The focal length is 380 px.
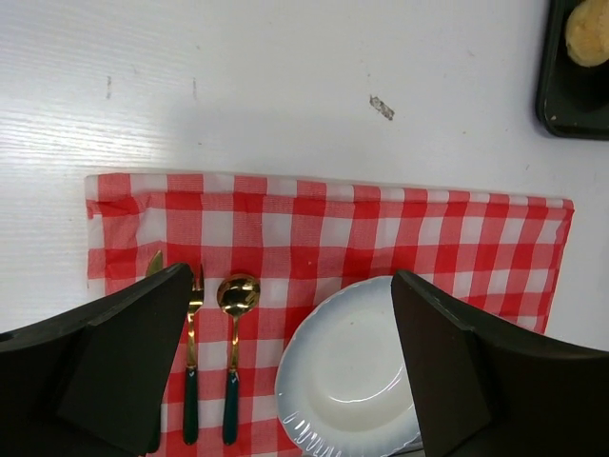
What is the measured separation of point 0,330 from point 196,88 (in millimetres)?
252

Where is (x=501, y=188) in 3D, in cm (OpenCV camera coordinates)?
(22.7, -5.1, 42.8)

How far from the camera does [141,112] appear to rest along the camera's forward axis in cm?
29.7

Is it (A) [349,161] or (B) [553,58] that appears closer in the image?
(A) [349,161]

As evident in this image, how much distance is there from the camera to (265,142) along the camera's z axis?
333 mm

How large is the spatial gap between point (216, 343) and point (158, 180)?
0.160 metres

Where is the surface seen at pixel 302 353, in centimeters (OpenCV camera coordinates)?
(-0.2, 11.3, 34.8)

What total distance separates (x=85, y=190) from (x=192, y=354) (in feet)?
0.563

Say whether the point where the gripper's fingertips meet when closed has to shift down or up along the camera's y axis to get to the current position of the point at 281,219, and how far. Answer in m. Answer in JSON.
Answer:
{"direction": "up", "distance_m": 0.028}

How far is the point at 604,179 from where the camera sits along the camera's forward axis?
1.569ft

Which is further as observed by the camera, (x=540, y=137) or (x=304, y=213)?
(x=540, y=137)

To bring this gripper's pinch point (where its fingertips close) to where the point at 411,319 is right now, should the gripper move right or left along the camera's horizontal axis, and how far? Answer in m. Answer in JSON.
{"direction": "right", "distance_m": 0.043}

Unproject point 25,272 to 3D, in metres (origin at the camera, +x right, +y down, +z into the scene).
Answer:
(-0.222, 0.032, 0.294)

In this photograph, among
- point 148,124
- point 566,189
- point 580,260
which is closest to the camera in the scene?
point 148,124

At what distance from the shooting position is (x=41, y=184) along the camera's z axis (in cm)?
28.5

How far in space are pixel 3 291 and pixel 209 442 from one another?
231 mm

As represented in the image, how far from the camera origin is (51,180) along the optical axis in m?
0.287

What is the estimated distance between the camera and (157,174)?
0.306 metres

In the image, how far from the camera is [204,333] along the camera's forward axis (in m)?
0.348

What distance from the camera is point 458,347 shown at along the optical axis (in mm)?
92

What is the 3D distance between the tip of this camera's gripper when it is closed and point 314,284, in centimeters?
22.2

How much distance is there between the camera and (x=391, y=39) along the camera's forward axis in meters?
0.350

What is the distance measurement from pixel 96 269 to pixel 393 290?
25.1 centimetres

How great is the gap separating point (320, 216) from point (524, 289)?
11.78 inches

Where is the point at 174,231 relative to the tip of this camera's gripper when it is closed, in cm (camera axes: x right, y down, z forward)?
(-10.3, -1.7, 16.4)

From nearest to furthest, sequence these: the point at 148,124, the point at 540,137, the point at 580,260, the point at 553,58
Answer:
the point at 148,124, the point at 553,58, the point at 540,137, the point at 580,260

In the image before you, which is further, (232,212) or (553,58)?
(553,58)
